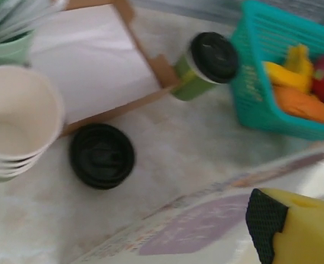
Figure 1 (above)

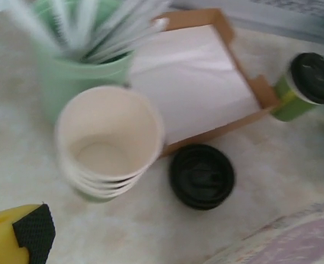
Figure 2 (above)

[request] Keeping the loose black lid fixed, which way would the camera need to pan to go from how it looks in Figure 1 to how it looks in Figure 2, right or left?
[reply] left
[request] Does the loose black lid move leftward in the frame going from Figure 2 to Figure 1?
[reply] yes
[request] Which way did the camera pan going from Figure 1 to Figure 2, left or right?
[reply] left
